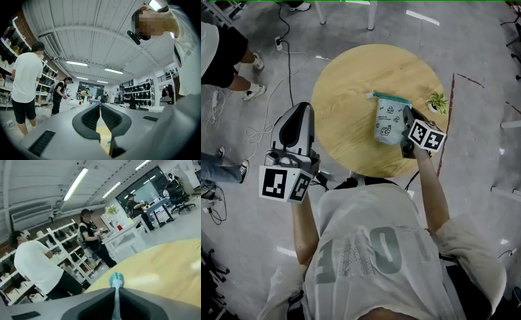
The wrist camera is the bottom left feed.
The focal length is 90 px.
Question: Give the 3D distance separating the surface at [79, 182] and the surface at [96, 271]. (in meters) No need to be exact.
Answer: 2.76 m

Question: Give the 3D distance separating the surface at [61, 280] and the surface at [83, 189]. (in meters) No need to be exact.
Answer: 3.54 m

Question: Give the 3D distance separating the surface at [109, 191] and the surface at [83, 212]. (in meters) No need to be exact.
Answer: 3.34 m

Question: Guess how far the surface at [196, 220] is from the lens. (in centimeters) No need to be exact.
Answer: 121 cm

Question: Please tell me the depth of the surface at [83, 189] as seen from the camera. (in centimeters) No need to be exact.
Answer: 341 cm

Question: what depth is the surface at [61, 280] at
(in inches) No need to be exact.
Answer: 41 in

